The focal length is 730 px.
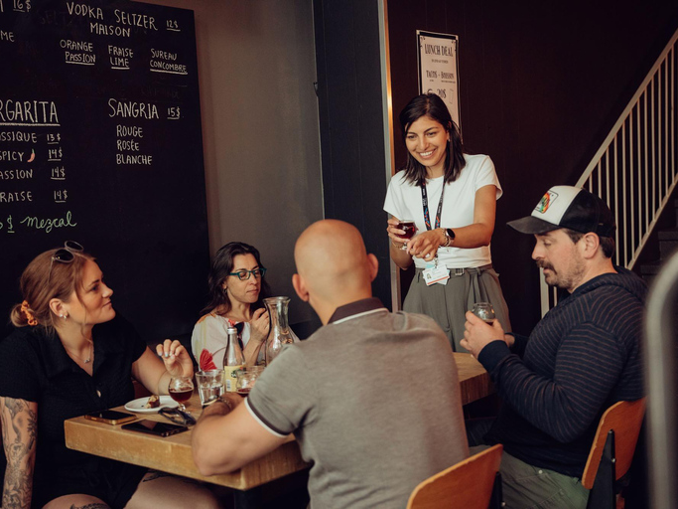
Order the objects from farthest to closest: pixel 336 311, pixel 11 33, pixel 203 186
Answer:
1. pixel 203 186
2. pixel 11 33
3. pixel 336 311

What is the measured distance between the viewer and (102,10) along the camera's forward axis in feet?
11.0

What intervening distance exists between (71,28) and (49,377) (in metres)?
1.71

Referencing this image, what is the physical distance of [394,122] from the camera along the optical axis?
13.7 feet

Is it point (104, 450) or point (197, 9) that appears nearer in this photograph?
point (104, 450)

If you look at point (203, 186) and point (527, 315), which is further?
point (527, 315)

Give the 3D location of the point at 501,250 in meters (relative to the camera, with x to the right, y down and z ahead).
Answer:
(1.12, -0.03, 5.04)

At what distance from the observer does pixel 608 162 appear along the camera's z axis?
17.0 ft

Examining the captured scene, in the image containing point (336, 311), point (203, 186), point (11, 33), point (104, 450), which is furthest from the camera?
point (203, 186)

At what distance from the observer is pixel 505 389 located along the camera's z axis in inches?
83.3

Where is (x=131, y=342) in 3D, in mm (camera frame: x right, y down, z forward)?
(-741, 314, 2623)

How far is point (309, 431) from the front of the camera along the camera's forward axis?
1622 millimetres

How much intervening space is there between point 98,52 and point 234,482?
2.30 meters

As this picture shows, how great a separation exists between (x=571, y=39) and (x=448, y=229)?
3497 mm

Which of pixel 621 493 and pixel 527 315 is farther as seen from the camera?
pixel 527 315

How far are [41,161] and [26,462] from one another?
1.47 metres

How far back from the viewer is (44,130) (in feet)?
10.3

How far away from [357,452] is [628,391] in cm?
88

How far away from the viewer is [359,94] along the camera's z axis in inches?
167

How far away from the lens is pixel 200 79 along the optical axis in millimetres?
3832

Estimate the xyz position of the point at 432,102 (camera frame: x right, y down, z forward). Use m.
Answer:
(0.41, -0.67, 3.25)

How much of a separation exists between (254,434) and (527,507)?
98cm

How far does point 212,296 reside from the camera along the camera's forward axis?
3.52 meters
